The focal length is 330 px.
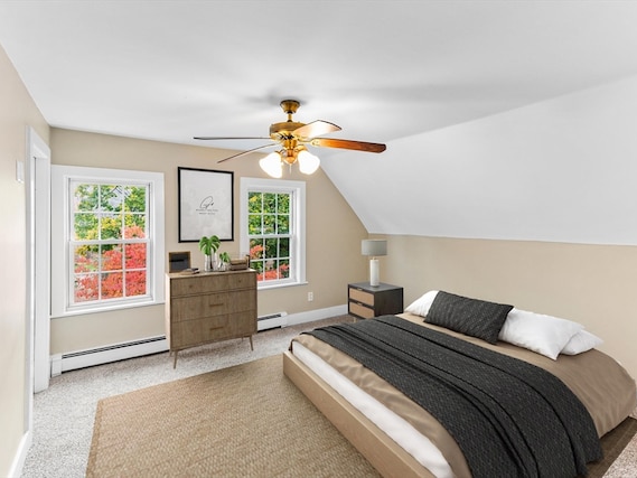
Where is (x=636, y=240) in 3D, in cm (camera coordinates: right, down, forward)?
(269, 1, 291)

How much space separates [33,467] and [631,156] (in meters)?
4.55

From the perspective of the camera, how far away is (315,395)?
2623 millimetres

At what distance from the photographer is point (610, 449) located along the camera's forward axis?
2.27m

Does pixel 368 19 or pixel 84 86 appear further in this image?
pixel 84 86

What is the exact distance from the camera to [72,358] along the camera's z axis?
3.20m

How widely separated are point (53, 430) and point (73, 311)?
1.27 meters

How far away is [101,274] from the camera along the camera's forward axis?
3.48 m

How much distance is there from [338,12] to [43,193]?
297 centimetres

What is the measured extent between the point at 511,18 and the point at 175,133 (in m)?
3.01

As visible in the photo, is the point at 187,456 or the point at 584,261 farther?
the point at 584,261

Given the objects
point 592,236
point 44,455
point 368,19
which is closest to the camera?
point 368,19

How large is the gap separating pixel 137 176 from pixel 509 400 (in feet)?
12.5

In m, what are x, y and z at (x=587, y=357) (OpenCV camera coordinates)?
(1.98, 0.88, 2.52)

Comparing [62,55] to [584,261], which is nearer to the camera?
[62,55]

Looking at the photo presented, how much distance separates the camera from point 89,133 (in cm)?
325

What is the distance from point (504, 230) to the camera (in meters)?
3.76

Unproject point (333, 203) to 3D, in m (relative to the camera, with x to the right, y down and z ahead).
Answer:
(0.22, -0.56, 5.12)

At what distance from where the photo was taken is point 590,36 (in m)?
1.68

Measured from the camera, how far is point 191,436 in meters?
2.29

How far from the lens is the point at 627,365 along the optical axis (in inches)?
117

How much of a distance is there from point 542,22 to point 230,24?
147cm

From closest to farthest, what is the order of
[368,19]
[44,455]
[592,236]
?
[368,19]
[44,455]
[592,236]
